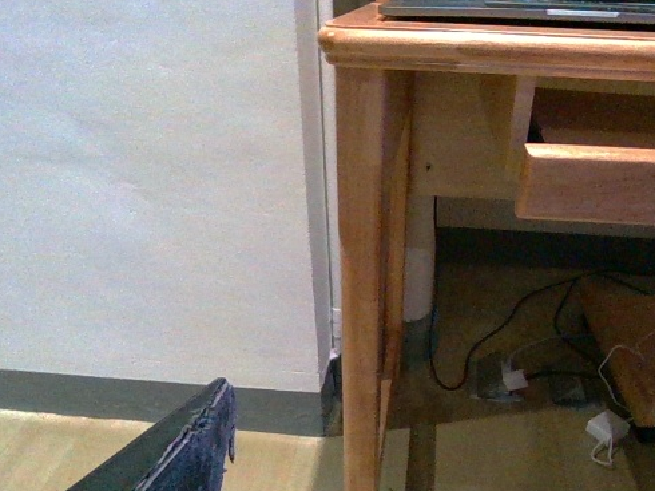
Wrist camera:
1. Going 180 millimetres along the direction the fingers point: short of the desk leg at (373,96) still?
yes
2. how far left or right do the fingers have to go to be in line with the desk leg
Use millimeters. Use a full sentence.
In the left-right direction, the desk leg is displaced from the claw by 26 millimetres to the left.
